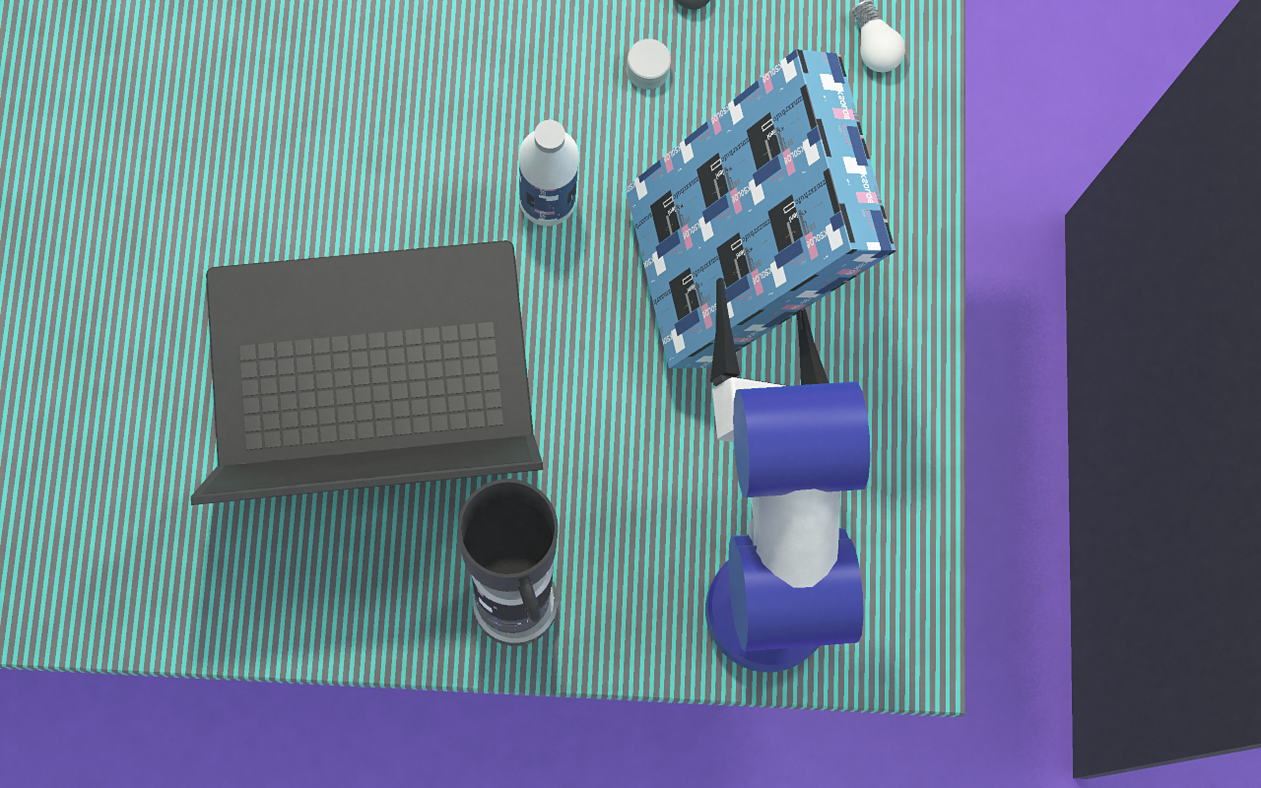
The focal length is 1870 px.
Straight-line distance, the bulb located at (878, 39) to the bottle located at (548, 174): 42cm.
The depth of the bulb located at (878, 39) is 203cm.
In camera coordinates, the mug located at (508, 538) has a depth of 165cm.
